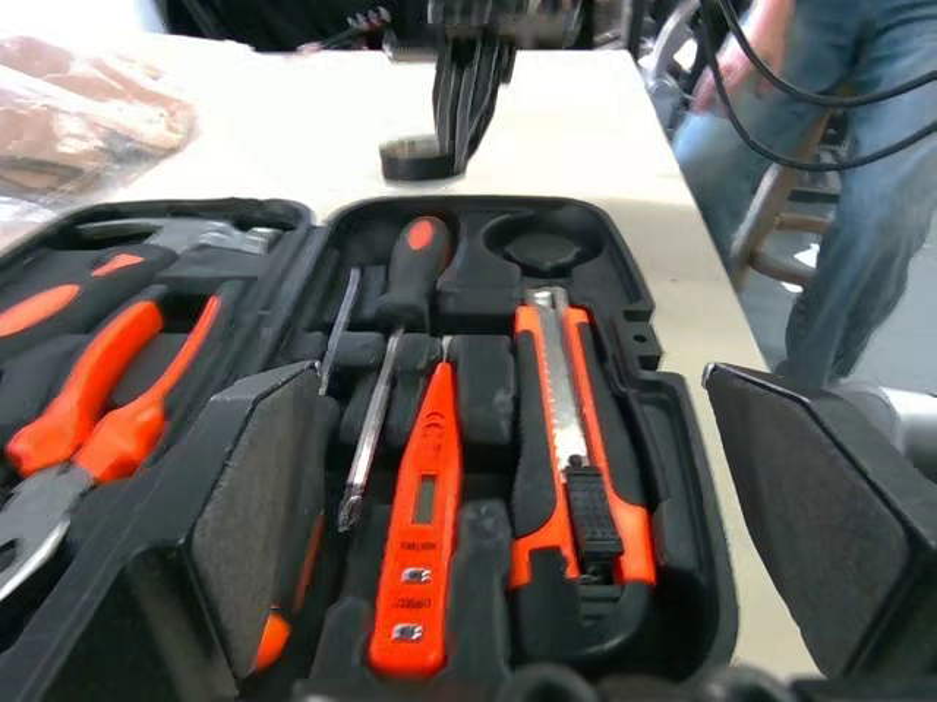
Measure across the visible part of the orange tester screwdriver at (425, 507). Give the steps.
Real size: about 1.8 cm
Endpoints: (393, 504), (457, 511)
Size in pixels = sqrt((457 - 393)^2 + (511 - 504)^2) = 64 px
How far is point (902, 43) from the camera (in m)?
0.704
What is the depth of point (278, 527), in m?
0.079
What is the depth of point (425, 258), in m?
0.263
